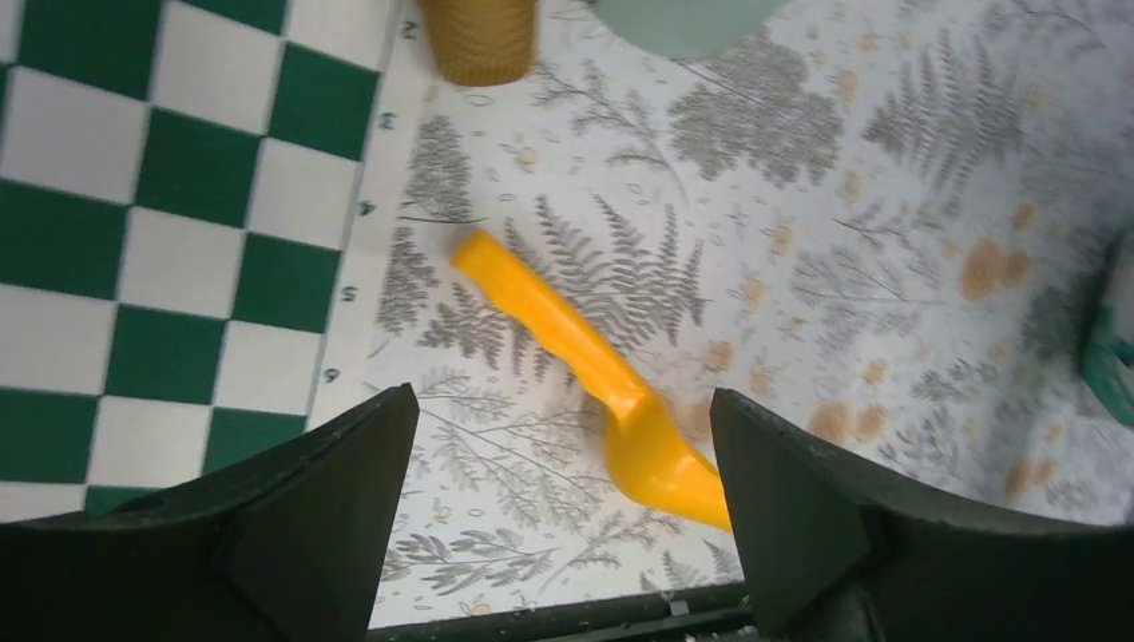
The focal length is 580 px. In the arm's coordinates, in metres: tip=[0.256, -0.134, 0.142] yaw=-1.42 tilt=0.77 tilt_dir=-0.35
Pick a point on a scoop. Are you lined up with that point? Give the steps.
Scoop: at (663, 474)
Where the gripper would land, going straight down: (444, 311)
Offset right in the picture ~ 0.090 m
Offset up in the picture ~ -0.077 m
Picture right, in the arm's axes = (cos(yaw), sin(yaw)) = (cos(-1.42), sin(-1.42)) = (0.150, -0.989)
Picture up, in the arm's axes = (-sin(yaw), cos(yaw)) = (0.989, 0.150)
Move = offset right * picture right + offset up * picture up = 0.090 * (0.150, -0.989) + (-0.077) * (0.989, 0.150) = (-0.063, -0.101) m
Target = tip + move = (0.256, -0.134) + (-0.063, -0.101) = (0.193, -0.235) m
Distance to move = sqrt((-0.063)**2 + (-0.101)**2) = 0.119 m
Lined up (within 0.02 m)? 0.119 >= 0.02, so no
